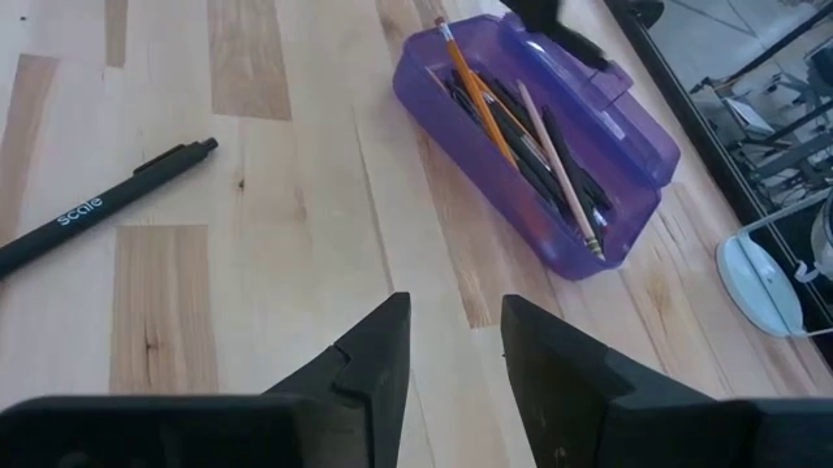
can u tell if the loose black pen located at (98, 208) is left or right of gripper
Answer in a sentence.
To bring the tool in line with the loose black pen located at (98, 208), nudge it left.
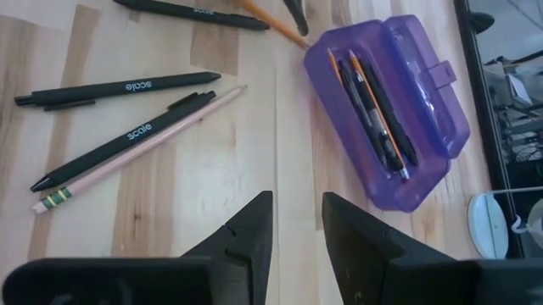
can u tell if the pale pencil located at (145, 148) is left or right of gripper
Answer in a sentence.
To bring the tool in line with the pale pencil located at (145, 148), nudge it left.
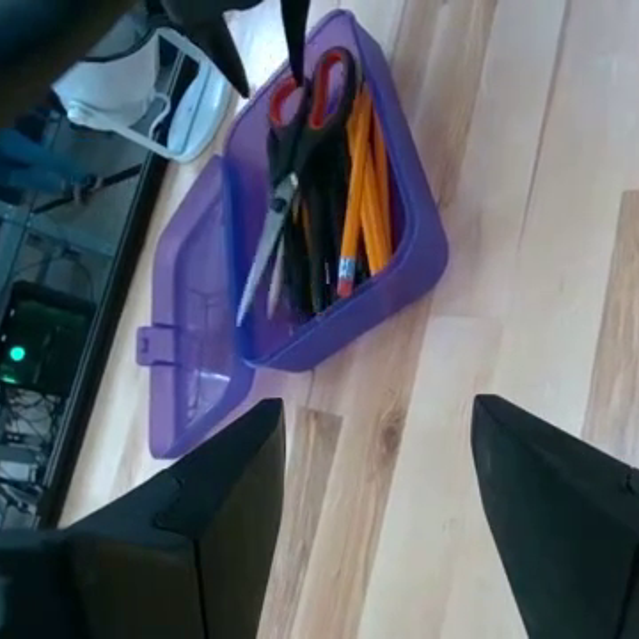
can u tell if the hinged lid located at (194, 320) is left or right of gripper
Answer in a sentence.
To bring the tool in line with the hinged lid located at (194, 320), nudge it left.
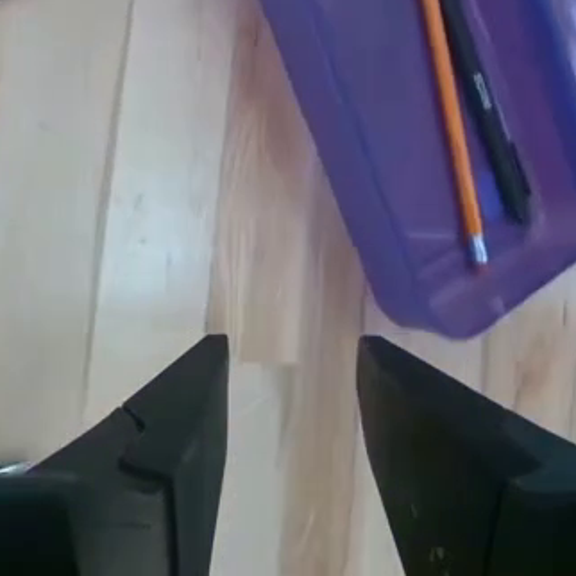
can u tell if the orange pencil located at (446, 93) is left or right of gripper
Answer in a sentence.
To bring the tool in line with the orange pencil located at (446, 93), nudge it right.
